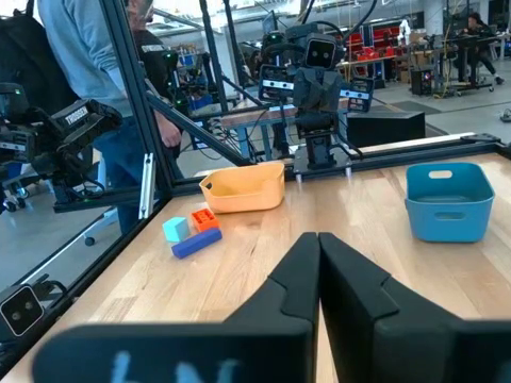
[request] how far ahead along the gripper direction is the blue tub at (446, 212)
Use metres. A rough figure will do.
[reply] Still 0.28 metres.
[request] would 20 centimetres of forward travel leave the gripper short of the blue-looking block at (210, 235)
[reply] yes
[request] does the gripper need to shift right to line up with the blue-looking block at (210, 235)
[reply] no
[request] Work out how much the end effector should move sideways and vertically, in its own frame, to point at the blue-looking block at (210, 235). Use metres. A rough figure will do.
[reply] Move the gripper 0.13 metres left and 0.20 metres down.
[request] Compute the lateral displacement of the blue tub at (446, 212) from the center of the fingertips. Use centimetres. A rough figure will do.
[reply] Something like 18 centimetres right.
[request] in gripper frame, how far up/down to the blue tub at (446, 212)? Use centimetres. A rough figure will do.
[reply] In gripper coordinates, the vertical correction needed to align with the blue tub at (446, 212) is 11 centimetres down.
